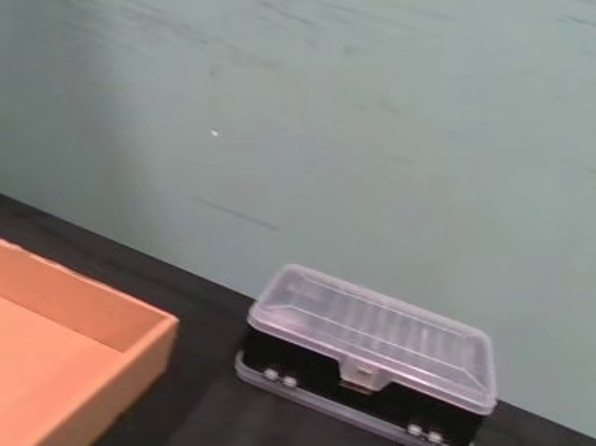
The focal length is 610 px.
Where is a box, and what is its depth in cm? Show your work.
Position in the image: (385, 364)
Opposite edges: (249, 315), (494, 406)
Apparent span = √((494 - 249)² + (406 - 315)²) = 261 px
Physical span ≈ 15.3 cm
Depth = focal length · physical span / apparent span = 610 · 15.3 / 261 = 35.8 cm
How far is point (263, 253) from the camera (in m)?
0.767
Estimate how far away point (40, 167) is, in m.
0.847
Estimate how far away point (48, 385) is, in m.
0.336
